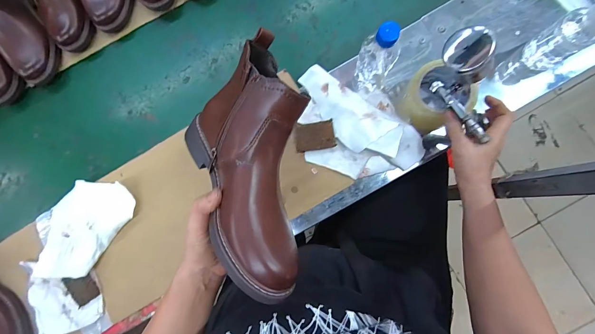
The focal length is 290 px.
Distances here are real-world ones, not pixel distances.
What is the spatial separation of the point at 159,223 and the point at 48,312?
24.7 centimetres

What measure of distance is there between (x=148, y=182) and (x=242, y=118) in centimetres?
32.4

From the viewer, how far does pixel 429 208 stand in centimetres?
49.8

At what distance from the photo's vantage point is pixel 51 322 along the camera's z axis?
51.4 centimetres

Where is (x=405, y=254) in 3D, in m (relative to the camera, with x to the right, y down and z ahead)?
(0.165, 0.134, 0.436)

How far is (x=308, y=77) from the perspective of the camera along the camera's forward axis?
0.523 metres

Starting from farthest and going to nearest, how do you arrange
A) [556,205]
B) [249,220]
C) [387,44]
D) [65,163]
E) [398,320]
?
[556,205], [65,163], [387,44], [398,320], [249,220]

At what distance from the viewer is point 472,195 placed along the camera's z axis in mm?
410

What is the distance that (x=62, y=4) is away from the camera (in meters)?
0.561

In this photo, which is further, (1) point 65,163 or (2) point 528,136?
(2) point 528,136

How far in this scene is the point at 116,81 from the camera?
0.591 meters

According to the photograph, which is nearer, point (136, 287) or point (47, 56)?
point (136, 287)

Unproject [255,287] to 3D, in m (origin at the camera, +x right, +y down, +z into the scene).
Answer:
(-0.039, 0.112, 0.265)

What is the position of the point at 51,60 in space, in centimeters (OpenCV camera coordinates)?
(-50.4, -21.9, 58.3)

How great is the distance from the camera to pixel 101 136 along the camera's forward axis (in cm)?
58.5

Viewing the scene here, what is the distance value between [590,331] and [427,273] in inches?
52.94

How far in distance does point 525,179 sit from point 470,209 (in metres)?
0.100

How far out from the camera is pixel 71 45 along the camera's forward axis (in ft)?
1.919

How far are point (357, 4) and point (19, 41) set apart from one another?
67.2 centimetres

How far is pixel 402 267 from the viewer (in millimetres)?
412

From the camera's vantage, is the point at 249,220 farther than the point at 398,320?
No

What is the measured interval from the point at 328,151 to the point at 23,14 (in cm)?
67.7

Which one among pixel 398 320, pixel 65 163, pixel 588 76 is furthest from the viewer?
pixel 588 76
